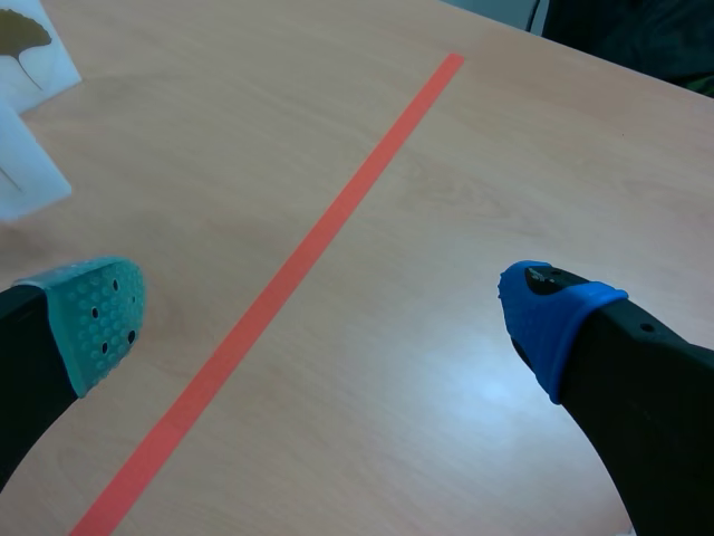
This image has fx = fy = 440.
larger camera distance the spot at pixel 117,407 or the spot at pixel 301,72: spot at pixel 301,72
distance from camera to the spot at pixel 105,393 (metres): 0.294
3D distance between the spot at pixel 491,189 and the spot at pixel 405,72 (metres): 0.177
